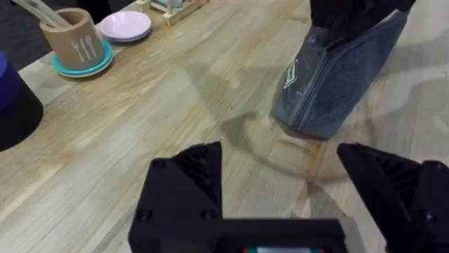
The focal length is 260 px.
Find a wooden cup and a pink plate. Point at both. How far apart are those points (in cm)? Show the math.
Wooden cup: pixel (74, 41), depth ≈ 31.3 cm
Pink plate: pixel (123, 24), depth ≈ 41.5 cm
Difference in the image plane ≈ 6.5 cm
Depth difference = 41.5 - 31.3 = 10.2 cm
Distance = √(difference in the image plane² + depth difference²) = √(6.5² + 10.2²) = 12.1 cm
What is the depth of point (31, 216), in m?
0.24
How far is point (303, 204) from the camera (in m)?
0.25
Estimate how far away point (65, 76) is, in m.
0.36
